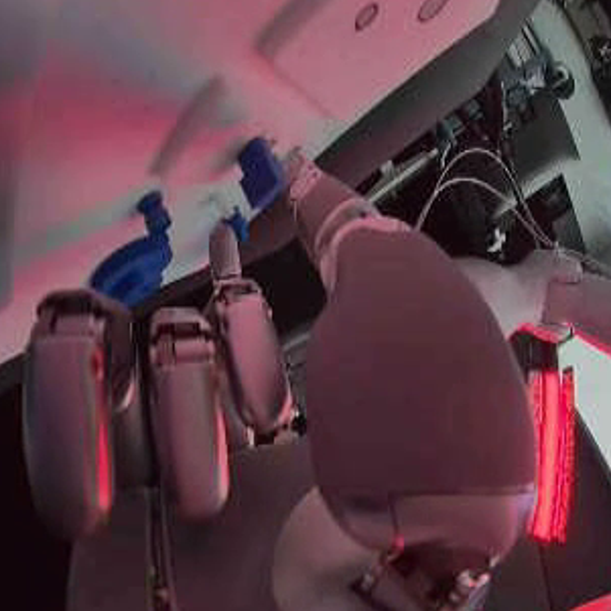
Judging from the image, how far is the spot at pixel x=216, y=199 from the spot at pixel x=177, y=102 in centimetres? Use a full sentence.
The spot at pixel x=216, y=199 and the spot at pixel x=177, y=102 are 10.8 cm apart.

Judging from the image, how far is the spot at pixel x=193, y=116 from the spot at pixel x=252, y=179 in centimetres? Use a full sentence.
The spot at pixel x=193, y=116 and the spot at pixel x=252, y=179 are 4.4 cm apart.

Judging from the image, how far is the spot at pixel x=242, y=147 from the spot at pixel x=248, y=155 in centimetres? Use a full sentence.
The spot at pixel x=242, y=147 and the spot at pixel x=248, y=155 are 0.7 cm apart.

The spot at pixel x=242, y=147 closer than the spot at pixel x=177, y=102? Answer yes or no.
no

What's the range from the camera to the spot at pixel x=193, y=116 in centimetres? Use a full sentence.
The spot at pixel x=193, y=116 sits 9.3 cm from the camera.

